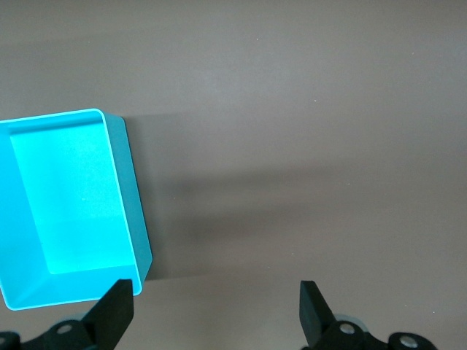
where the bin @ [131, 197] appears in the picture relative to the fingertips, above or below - above
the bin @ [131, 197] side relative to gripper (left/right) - left
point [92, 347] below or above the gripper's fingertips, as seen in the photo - below
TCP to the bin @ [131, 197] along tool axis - 0.348 meters
